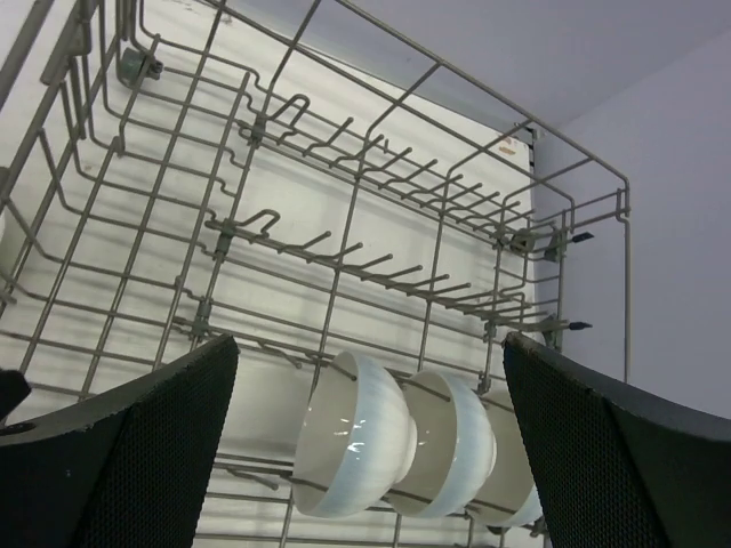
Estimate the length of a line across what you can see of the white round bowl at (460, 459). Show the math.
True span: about 10.6 cm
Opposite edges: (436, 516), (454, 376)
Apparent span = sqrt((454 - 436)^2 + (516 - 376)^2) = 141 px
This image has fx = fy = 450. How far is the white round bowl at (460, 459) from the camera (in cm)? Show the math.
Distance from the camera = focal length * true span / apparent span = 450 * 10.6 / 141 = 33.8 cm
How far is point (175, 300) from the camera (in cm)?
35.7
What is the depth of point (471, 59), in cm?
53.3
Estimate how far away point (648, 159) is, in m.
0.54
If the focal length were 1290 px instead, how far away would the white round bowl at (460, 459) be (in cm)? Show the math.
Distance from the camera = focal length * true span / apparent span = 1290 * 10.6 / 141 = 97.0 cm
